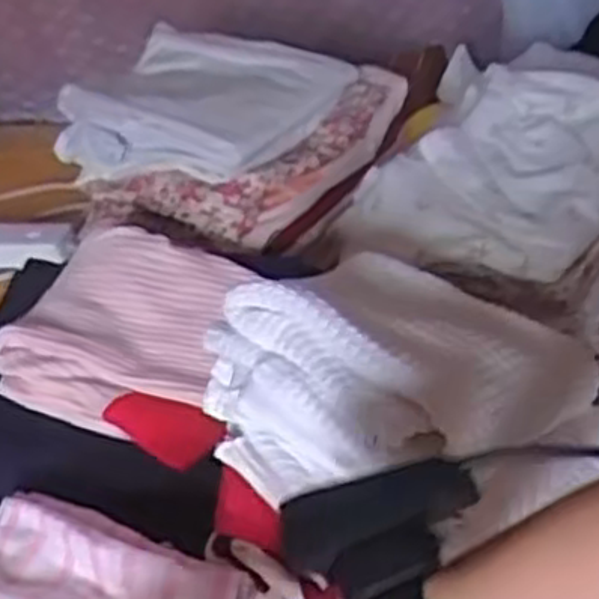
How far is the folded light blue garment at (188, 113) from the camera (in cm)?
85.8
